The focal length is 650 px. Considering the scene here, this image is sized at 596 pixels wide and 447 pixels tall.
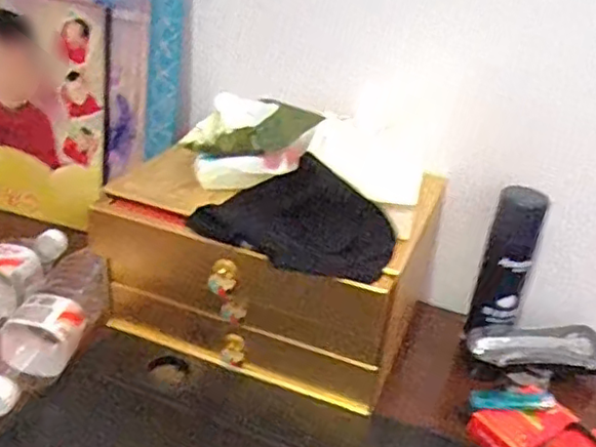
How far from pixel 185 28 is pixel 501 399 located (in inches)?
21.62

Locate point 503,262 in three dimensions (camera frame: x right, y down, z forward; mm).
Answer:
(217, 42, 691)

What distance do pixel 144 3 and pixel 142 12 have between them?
1.2 cm

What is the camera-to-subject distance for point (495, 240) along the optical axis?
0.71 m

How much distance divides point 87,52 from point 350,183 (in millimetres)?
425

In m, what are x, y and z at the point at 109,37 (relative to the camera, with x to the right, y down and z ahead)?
(-0.232, -0.229, 0.801)

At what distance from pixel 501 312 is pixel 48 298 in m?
0.48

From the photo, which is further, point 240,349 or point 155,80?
point 155,80

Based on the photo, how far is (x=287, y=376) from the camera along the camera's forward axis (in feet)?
2.19

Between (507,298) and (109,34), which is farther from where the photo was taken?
(109,34)

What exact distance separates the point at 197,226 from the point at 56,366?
19.4 cm

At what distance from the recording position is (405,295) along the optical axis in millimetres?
740

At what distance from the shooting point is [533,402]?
2.077 ft

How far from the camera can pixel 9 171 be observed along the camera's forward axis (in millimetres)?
923

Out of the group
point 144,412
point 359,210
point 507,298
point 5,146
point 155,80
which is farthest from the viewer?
point 5,146

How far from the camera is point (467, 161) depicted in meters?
0.87

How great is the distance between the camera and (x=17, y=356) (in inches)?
23.55

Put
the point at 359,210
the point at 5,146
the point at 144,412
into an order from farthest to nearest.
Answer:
the point at 5,146, the point at 144,412, the point at 359,210

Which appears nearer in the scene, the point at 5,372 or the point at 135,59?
the point at 5,372

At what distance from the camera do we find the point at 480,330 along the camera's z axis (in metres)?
0.71

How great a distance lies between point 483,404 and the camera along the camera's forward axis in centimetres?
63.1

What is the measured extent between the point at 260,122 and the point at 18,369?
32.3cm

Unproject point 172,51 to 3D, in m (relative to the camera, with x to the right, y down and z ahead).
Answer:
(-0.152, -0.208, 0.789)
